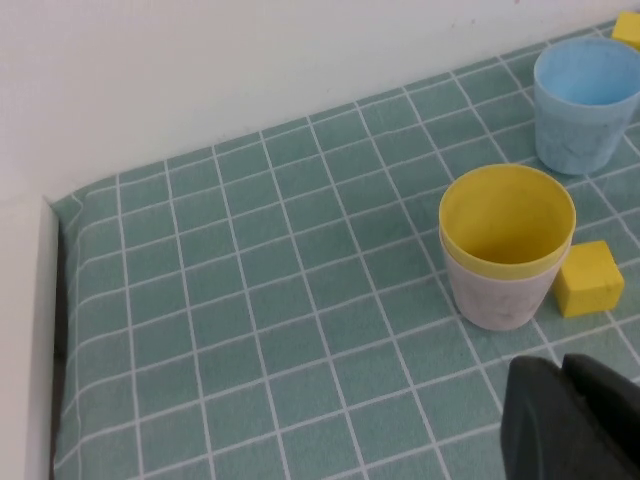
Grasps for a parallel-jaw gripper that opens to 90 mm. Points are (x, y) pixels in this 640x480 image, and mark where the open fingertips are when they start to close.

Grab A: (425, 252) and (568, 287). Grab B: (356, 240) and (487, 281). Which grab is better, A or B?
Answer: A

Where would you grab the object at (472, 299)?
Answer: [[431, 230], [581, 243]]

